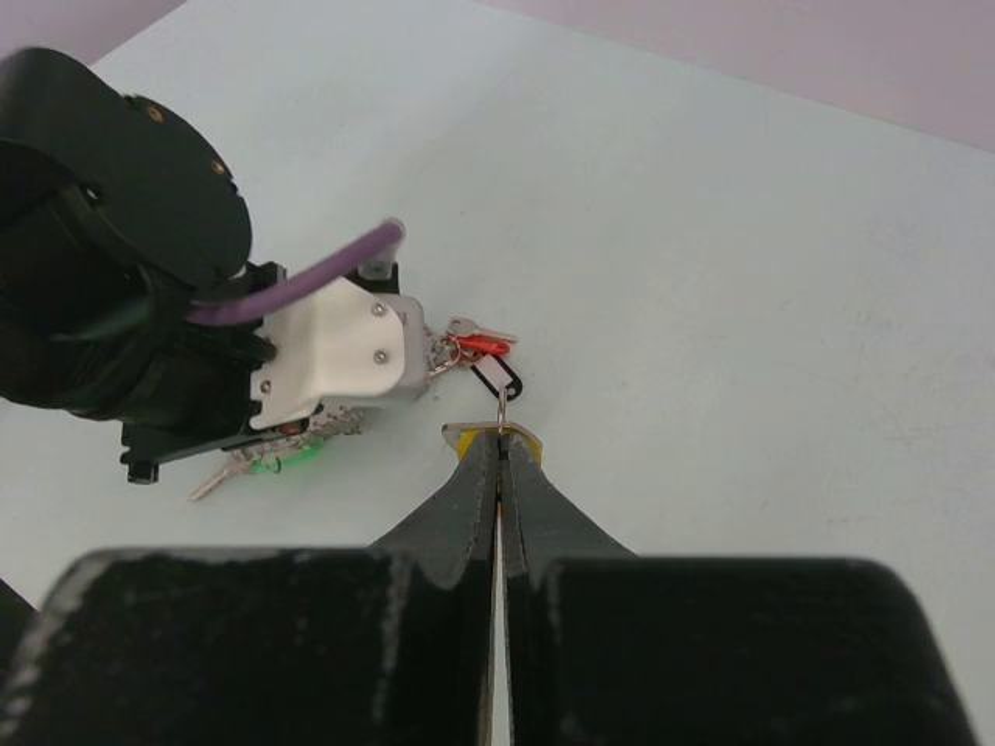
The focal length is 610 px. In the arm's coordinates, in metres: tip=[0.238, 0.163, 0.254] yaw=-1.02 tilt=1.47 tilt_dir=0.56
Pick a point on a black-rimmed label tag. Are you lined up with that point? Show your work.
Black-rimmed label tag: pixel (495, 373)
Where the gripper would land, going straight down: (530, 635)
Error right in the picture: about -0.022 m
Error up in the picture: about 0.175 m
Picture right, in the arm's axes = (cos(yaw), sin(yaw)) = (cos(-1.02), sin(-1.02)) = (0.523, -0.852)
Picture up, in the arm's axes = (-sin(yaw), cos(yaw)) = (0.852, 0.523)
Move = error right * picture right + error up * picture up = -0.022 * (0.523, -0.852) + 0.175 * (0.852, 0.523) = (0.138, 0.110) m
Goal = tip + move = (0.238, 0.163) + (0.138, 0.110) = (0.376, 0.273) m
Distance to move = sqrt(0.138^2 + 0.110^2) = 0.176 m
Lined up (within 0.02 m)? 0.176 >= 0.02, so no
